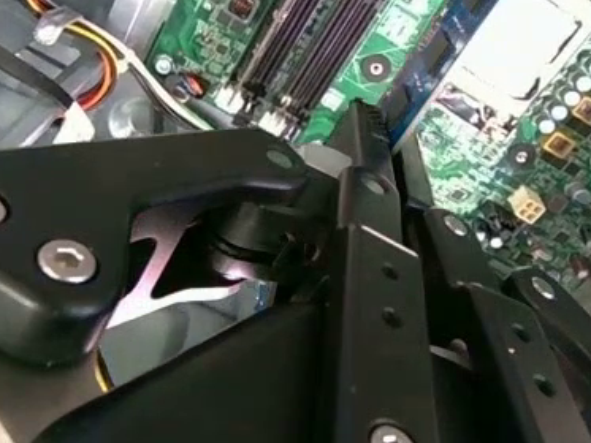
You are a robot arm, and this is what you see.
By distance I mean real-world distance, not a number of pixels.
**Question:** how far between the spot at (503, 122) and the spot at (583, 355)
No need to be exact. Reply in plain English.
**Answer:** The vector from the spot at (503, 122) to the spot at (583, 355) has a length of 17 cm.

**Question:** how far between the spot at (282, 358) and the spot at (480, 366)
No need to be exact. Reply in plain English.
**Answer:** The vector from the spot at (282, 358) to the spot at (480, 366) has a length of 3 cm.

**Question:** how far between the spot at (279, 124) and the spot at (510, 187)
No need to be exact. Reply in plain English.
**Answer:** The vector from the spot at (279, 124) to the spot at (510, 187) has a length of 11 cm.

**Question:** Which sits in front relative to the camera, the spot at (282, 358) or the spot at (510, 187)? Reply in plain English.
**Answer:** Measured from the camera, the closer of the spot at (282, 358) and the spot at (510, 187) is the spot at (282, 358).

**Question:** The spot at (503, 122) — depth? No need to be exact. Reply in plain English.
**Answer:** Looking through the camera, the spot at (503, 122) is about 25 cm away.

**Question:** What's the camera's distance to the spot at (480, 366)? No need to be exact. Reply in plain English.
**Answer:** In camera coordinates, the spot at (480, 366) has a depth of 9 cm.

**Question:** Identify whichever of the spot at (279, 124) and the spot at (583, 355) lies farther from the camera. Reply in plain English.
**Answer:** Of the spot at (279, 124) and the spot at (583, 355), the one with the larger depth is the spot at (279, 124).

